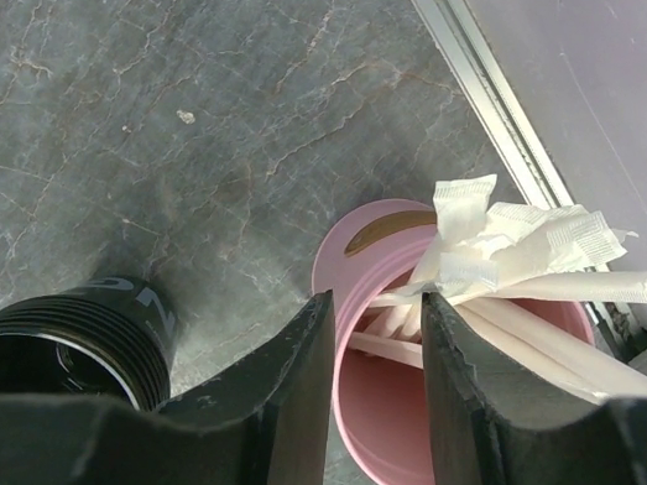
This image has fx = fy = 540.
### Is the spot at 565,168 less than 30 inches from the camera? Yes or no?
yes

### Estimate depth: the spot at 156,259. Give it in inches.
13.2 inches

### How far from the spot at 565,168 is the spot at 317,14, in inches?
8.0 inches

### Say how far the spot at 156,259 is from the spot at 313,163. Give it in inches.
4.4 inches

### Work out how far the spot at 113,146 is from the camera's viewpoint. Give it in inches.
12.7 inches

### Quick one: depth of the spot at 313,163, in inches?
13.0 inches

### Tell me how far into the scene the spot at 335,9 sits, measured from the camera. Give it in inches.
12.4 inches

